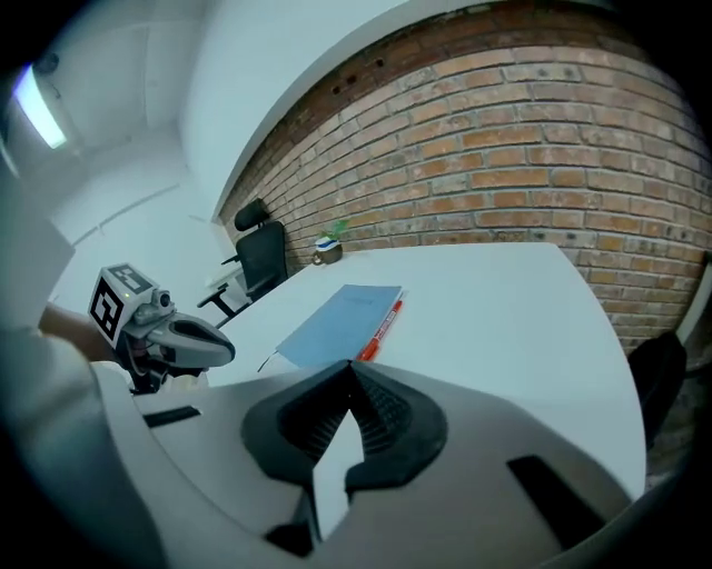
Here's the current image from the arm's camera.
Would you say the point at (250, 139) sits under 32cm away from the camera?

nope

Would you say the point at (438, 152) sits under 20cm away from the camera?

nope

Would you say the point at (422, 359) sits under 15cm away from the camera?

nope

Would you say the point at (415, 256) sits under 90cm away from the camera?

yep

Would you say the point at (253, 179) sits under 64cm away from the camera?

nope

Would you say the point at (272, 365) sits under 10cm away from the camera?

nope

